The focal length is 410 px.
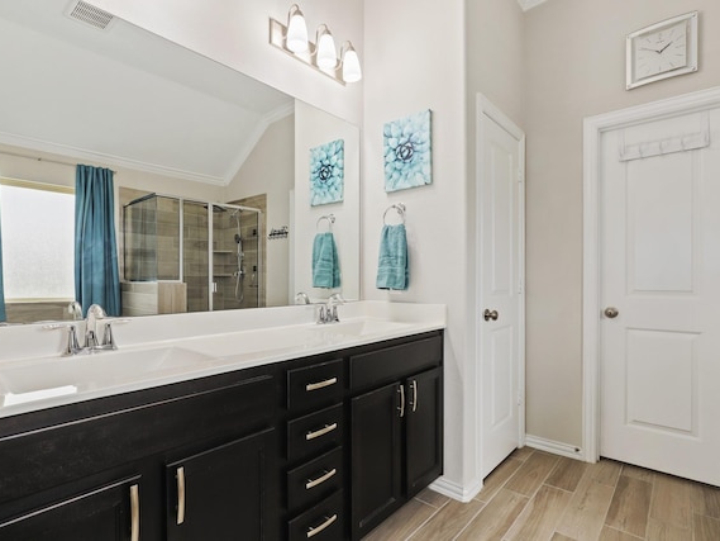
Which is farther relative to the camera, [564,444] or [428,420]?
[564,444]

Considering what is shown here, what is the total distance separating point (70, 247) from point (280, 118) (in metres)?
1.13

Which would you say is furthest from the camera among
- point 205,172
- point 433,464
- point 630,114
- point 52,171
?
point 630,114

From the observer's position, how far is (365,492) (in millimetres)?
1613

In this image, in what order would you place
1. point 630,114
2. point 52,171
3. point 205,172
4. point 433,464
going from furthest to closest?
point 630,114
point 433,464
point 205,172
point 52,171

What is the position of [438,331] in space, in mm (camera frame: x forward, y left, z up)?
(2073, -394, -307)

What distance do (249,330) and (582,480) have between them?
1971mm

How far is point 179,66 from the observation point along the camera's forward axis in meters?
1.60

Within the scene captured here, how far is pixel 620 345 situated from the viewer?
2455 mm

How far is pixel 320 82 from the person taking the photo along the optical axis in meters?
2.23

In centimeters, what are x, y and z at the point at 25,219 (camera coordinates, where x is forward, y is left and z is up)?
(122, 103, 16)

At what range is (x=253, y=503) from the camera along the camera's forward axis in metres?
1.19

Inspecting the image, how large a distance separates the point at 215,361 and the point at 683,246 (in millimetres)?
2466

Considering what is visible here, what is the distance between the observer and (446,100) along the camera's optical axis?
212 centimetres

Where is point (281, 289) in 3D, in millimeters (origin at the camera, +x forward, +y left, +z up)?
(2008, 393, -94)

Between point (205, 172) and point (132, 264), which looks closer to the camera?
point (132, 264)

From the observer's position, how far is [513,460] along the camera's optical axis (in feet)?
8.21

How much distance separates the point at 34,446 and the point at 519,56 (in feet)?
10.1

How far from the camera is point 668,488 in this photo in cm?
220

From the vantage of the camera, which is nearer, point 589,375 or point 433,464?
point 433,464

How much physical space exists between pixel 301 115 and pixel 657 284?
2.18 meters

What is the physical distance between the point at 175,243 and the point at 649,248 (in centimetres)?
249

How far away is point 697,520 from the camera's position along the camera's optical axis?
1.91 meters
